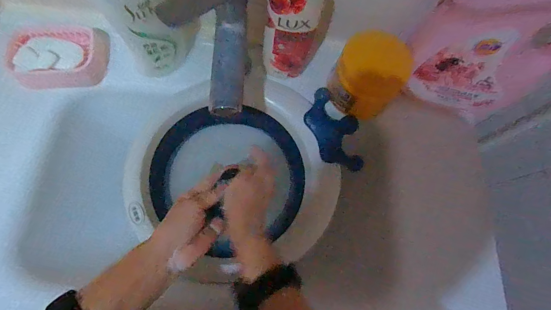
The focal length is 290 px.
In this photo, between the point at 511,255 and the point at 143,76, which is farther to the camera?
the point at 511,255

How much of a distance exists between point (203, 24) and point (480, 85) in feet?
1.283

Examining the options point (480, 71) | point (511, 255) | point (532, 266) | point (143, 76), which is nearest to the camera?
point (480, 71)

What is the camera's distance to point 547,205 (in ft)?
1.799

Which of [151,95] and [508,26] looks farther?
[151,95]

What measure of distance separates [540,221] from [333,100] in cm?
46.0

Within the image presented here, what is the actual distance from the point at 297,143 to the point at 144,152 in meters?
0.236

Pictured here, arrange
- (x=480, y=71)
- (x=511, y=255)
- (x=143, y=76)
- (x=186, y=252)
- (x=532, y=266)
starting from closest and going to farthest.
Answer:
(x=186, y=252)
(x=480, y=71)
(x=143, y=76)
(x=532, y=266)
(x=511, y=255)

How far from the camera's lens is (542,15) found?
31.2 centimetres

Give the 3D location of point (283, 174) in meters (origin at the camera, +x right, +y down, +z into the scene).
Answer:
(0.014, 0.032, 0.478)

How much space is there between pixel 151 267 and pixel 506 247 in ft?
2.206

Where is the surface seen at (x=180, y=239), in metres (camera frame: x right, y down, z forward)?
(-0.100, 0.089, 0.306)

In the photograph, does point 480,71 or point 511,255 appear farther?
point 511,255

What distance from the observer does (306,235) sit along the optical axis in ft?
1.445

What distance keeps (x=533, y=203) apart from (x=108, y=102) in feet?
2.635

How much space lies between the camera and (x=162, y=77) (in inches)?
17.98

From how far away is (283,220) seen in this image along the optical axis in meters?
0.461

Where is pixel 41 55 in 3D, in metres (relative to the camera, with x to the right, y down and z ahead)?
(-0.333, -0.141, 0.415)

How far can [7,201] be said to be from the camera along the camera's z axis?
415 mm

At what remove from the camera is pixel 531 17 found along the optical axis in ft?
1.037

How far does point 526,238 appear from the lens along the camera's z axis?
56.5 centimetres

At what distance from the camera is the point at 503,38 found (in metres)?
0.344

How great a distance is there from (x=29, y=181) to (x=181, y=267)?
0.297 meters
